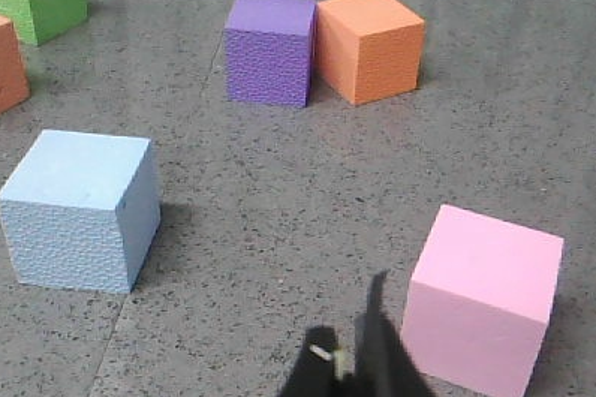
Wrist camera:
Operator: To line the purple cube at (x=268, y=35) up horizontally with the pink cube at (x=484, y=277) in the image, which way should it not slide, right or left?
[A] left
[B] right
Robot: [A]
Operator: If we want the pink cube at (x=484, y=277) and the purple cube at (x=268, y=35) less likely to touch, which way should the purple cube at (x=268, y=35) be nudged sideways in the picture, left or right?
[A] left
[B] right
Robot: [A]
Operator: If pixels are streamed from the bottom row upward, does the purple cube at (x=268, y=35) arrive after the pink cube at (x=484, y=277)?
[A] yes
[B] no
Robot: [A]
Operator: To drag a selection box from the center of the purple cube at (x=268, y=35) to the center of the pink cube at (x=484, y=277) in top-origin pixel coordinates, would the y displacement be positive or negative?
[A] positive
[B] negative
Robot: [A]
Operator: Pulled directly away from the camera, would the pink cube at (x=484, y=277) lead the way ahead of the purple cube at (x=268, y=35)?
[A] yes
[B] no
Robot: [B]
